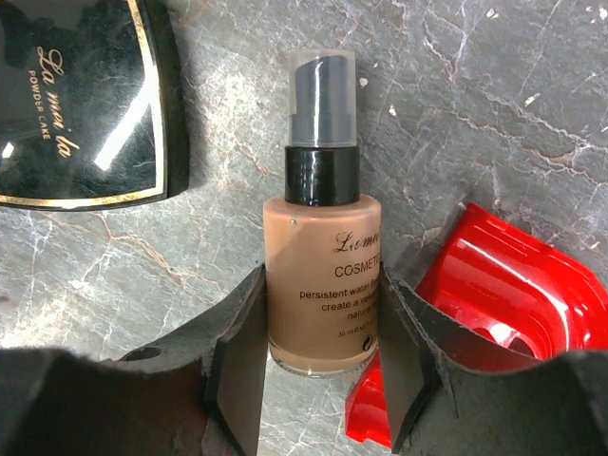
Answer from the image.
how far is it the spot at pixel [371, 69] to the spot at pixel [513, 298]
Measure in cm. 9.0 cm
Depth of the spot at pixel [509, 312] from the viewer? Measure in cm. 13.4 cm
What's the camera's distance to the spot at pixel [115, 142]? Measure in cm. 13.0 cm
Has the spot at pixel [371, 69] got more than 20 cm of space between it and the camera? no
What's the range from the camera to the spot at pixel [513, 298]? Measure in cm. 13.4 cm
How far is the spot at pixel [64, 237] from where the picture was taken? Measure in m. 0.160 m
